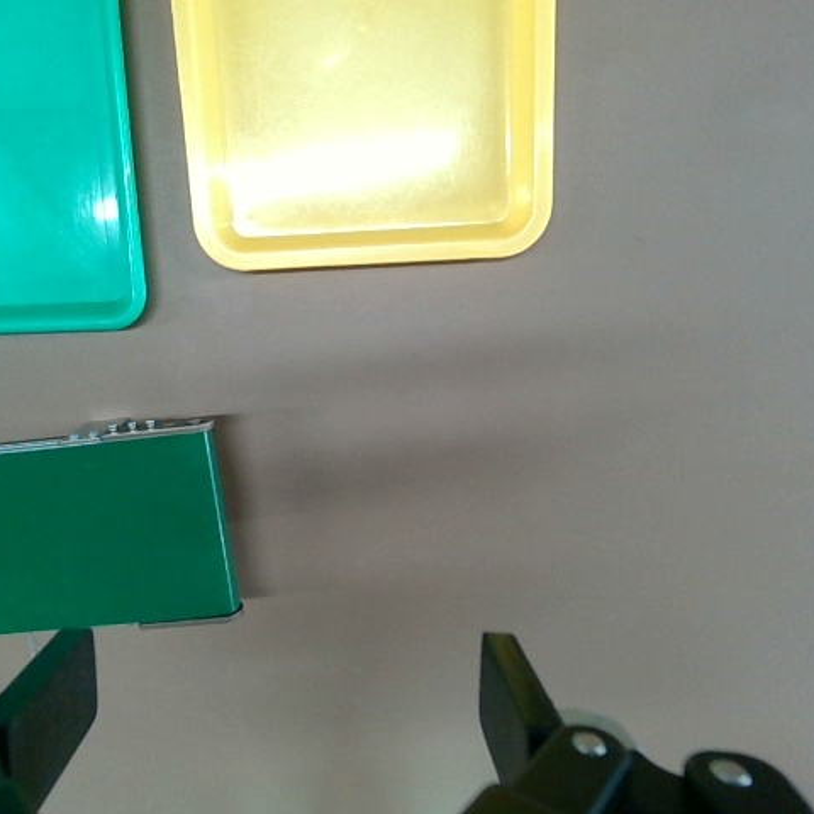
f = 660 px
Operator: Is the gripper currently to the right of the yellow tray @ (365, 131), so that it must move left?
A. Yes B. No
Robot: B
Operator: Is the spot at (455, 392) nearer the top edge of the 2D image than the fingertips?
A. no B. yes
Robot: B
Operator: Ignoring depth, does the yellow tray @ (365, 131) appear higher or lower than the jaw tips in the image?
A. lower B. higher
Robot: B
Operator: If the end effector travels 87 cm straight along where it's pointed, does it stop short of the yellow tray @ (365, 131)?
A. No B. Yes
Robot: A
